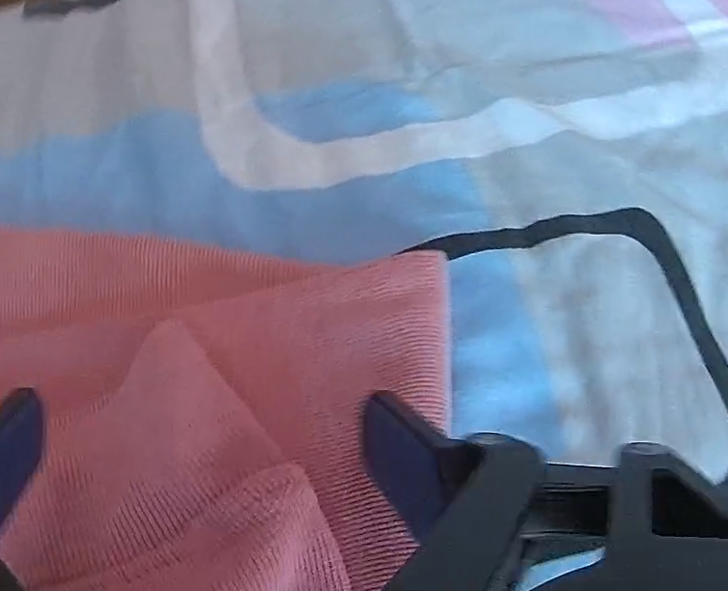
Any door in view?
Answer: no
Depth-wise, point column 165, row 162 or point column 323, row 389: which comes first?
Answer: point column 323, row 389
What is the direct line distance between point column 525, row 117 and point column 464, row 153 (centimetres)? Round it.
Answer: around 3 cm
